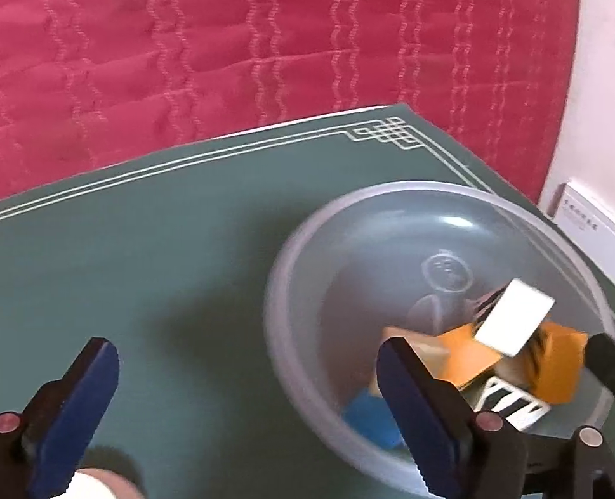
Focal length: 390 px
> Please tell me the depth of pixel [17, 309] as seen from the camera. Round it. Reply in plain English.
Somewhere near 23 cm.
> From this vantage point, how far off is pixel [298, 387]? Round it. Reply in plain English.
About 17 cm from the camera.
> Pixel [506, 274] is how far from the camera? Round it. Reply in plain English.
Roughly 26 cm from the viewpoint.
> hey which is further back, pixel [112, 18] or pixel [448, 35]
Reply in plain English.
Pixel [448, 35] is further.
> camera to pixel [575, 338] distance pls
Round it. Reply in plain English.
I'd estimate 18 cm.
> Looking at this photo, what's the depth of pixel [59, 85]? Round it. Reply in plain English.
It's about 30 cm away.
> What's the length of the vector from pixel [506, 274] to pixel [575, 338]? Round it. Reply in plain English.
Around 9 cm.
